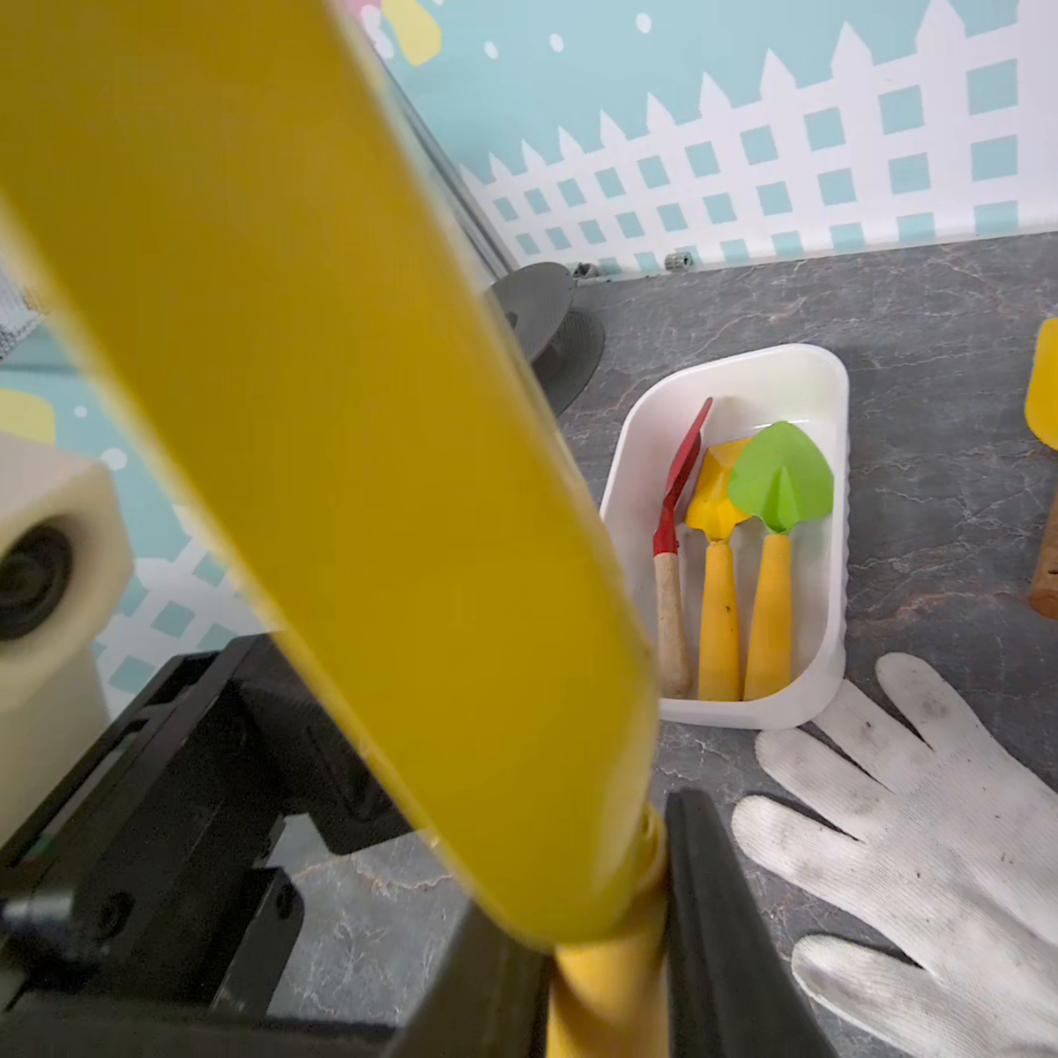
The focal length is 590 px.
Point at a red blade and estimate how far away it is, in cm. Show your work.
Position in the image: (684, 460)
Endpoints: (663, 553), (696, 415)
Size in the image = √((696 − 663)² + (553 − 415)²) = 142 px
Real size ≈ 10.1 cm
Distance = focal length × real size / size in the image = 590 × 10.1 / 142 = 42.0 cm
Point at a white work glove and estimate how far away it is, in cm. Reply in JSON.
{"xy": [966, 861], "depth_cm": 27.2}
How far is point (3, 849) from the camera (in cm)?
11.4
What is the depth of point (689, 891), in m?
0.076
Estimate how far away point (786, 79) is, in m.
0.488
